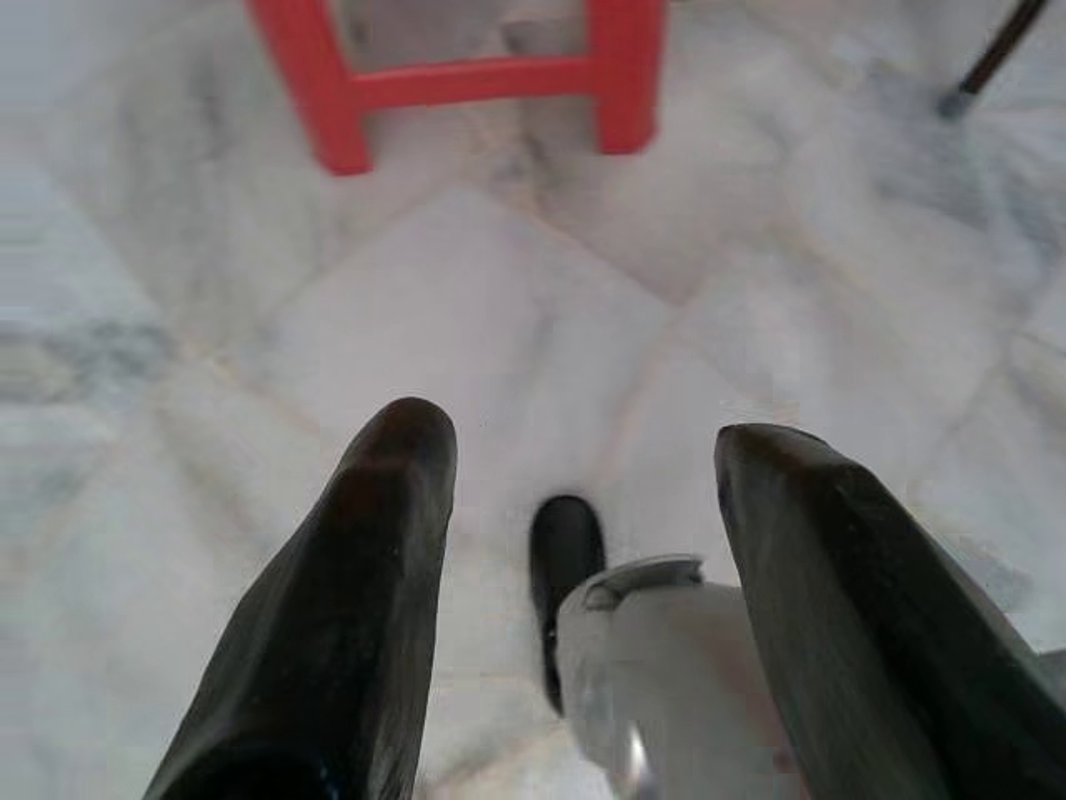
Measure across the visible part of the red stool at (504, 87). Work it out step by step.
True size: about 30.8 cm
Endpoints: (288, 87), (657, 87)
Size in pixels = 657 - 288 = 369 px
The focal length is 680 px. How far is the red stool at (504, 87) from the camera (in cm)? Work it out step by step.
Depth = focal length * true size / size in pixels = 680 * 30.8 / 369 = 56.8 cm
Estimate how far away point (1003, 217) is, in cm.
67.3
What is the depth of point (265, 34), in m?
0.490
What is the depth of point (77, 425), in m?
0.653
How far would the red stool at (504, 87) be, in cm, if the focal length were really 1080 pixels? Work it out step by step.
Depth = focal length * true size / size in pixels = 1080 * 30.8 / 369 = 90.1 cm
